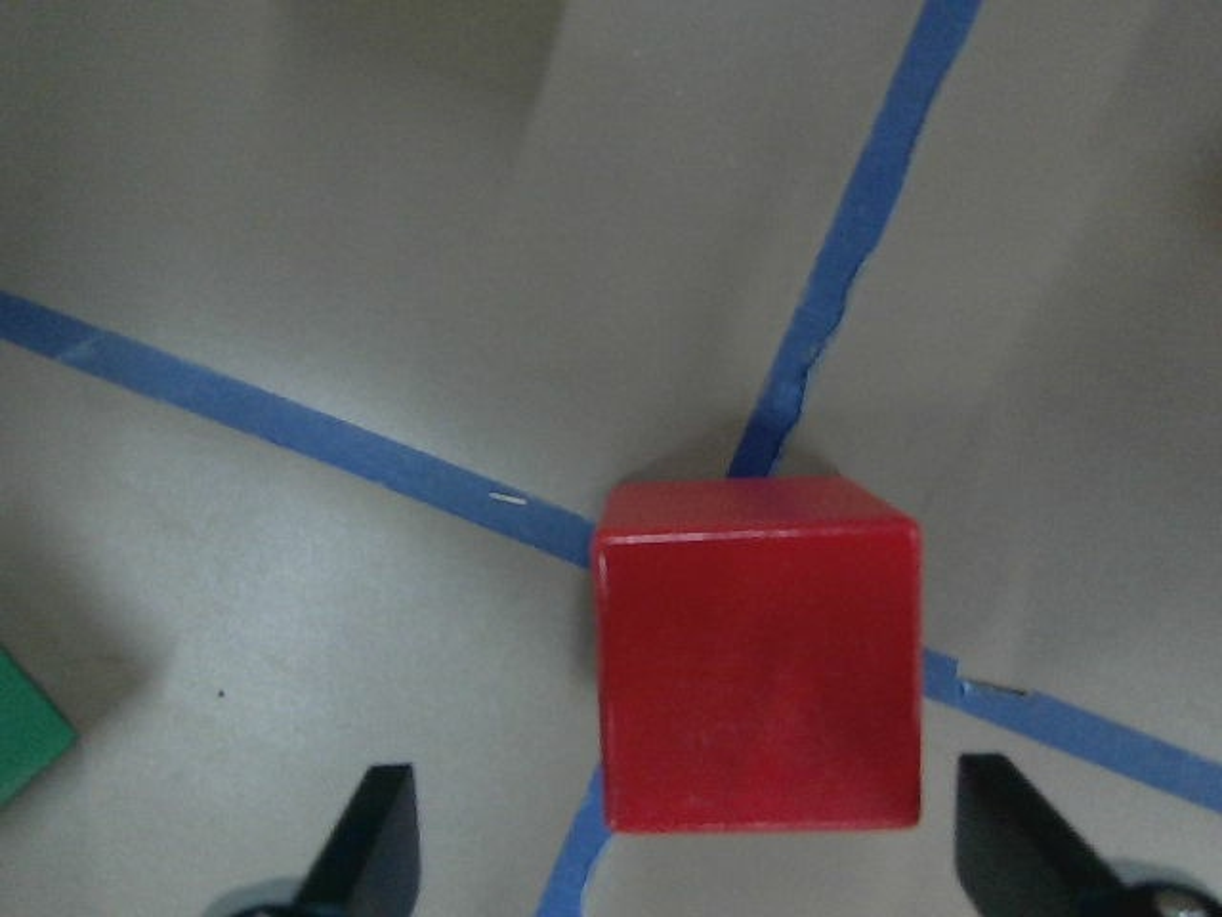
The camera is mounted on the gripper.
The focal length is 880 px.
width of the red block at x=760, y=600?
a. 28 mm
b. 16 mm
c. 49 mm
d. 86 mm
c
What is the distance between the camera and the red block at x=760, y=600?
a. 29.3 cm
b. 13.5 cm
b
